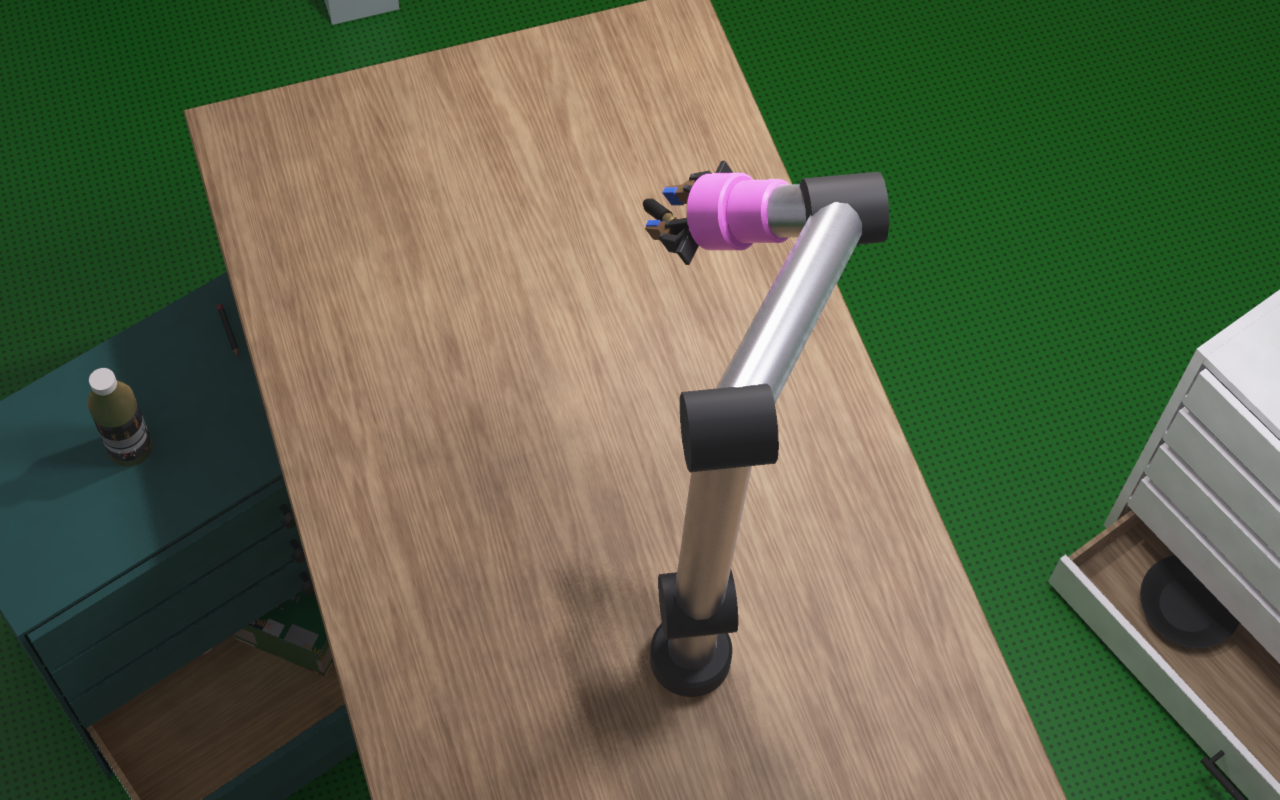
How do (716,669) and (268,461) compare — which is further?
(268,461)

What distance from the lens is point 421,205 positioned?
7.953 feet

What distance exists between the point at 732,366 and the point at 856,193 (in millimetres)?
262

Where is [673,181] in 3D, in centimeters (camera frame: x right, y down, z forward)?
(4.1, -26.9, 245.2)

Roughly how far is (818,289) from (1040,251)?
1.660 meters

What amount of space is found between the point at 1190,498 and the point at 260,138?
137.1 cm

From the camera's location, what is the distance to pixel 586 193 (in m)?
2.440

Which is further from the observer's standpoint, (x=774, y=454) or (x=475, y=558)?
(x=475, y=558)

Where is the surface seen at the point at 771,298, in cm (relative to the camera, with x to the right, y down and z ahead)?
(11.5, -8.8, 173.2)

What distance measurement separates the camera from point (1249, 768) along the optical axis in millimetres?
2796

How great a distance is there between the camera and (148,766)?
2725 mm

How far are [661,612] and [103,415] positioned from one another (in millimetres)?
779

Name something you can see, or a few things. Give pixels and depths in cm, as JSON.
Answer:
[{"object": "plug", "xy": [657, 210], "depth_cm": 199.2}]

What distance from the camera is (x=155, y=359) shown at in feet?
8.418

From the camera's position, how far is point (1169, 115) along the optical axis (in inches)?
136.60

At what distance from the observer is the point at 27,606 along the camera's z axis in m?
2.393

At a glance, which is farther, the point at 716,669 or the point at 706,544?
the point at 716,669

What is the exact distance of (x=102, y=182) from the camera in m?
3.336
